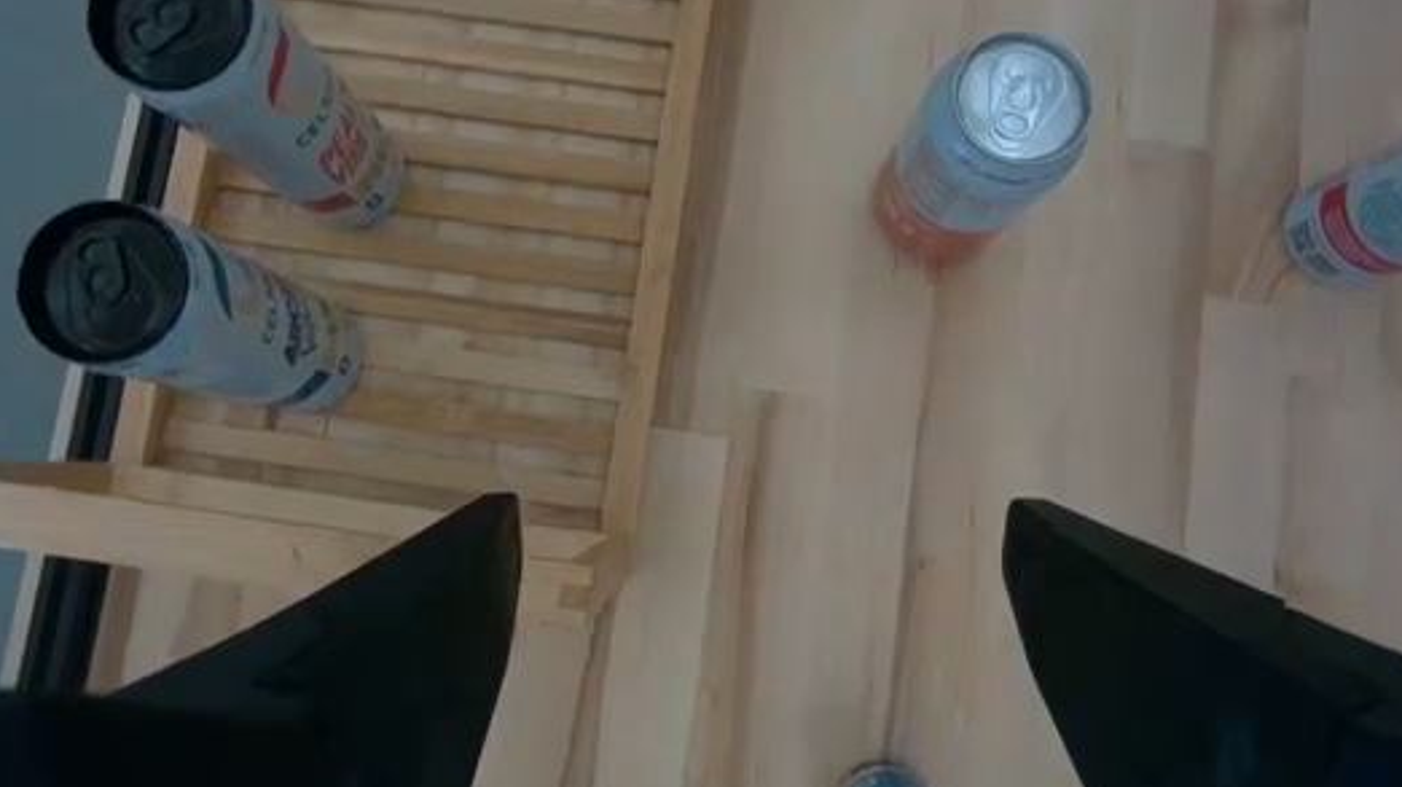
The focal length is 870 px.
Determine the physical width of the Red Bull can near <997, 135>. about 2.4 inches
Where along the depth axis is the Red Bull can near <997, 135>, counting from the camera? about 12.8 inches
